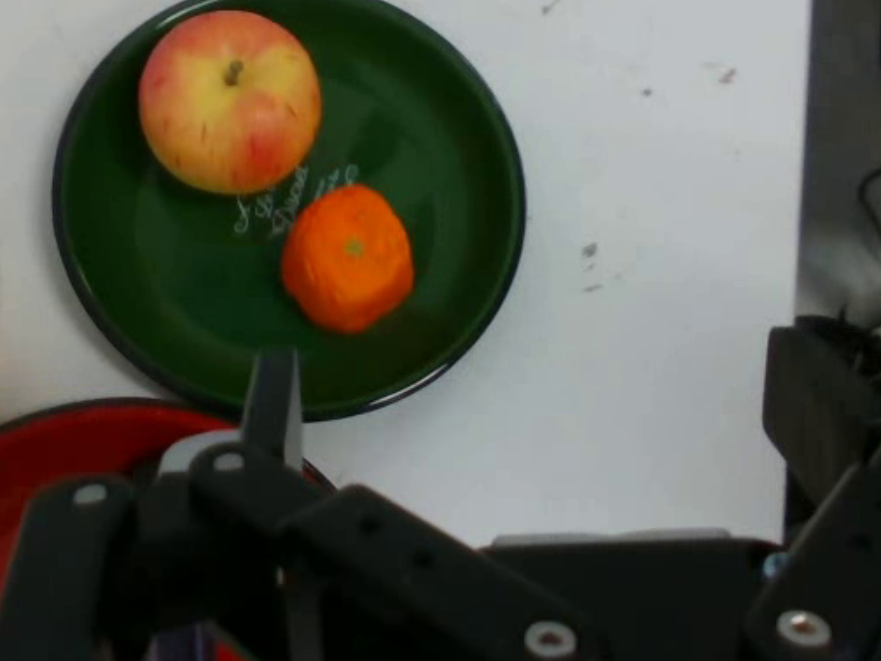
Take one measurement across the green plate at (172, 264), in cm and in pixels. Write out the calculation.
Real size ≈ 21.8 cm
Opposite edges: (55, 179), (523, 219)
Size in the image = sqrt((523 - 55)^2 + (219 - 179)^2) = 470 px
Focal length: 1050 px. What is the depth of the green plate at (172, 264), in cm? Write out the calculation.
Distance = focal length * real size / size in the image = 1050 * 21.8 / 470 = 48.7 cm
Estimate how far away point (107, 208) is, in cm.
50.1
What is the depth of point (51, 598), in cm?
10.8
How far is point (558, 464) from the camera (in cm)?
49.8
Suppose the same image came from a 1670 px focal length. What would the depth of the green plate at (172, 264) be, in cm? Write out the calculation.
Distance = focal length * real size / size in the image = 1670 * 21.8 / 470 = 77.5 cm
